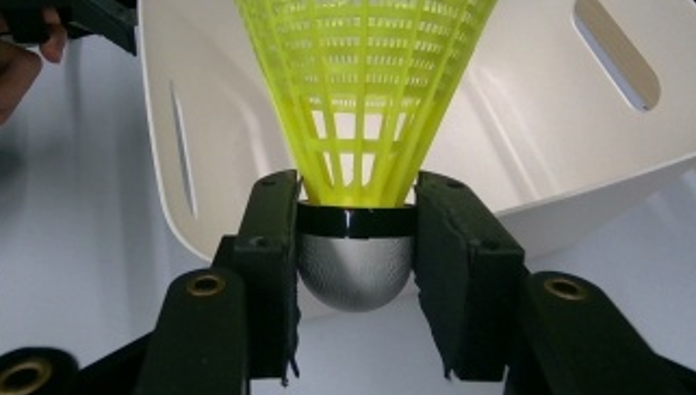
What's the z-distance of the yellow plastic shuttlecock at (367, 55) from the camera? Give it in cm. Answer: 8.3
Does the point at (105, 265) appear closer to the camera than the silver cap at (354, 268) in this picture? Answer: no
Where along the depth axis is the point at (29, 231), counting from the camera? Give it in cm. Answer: 31.5
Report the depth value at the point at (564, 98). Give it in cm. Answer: 32.6
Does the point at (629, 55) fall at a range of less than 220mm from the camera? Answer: no
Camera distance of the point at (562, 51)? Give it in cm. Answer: 31.8
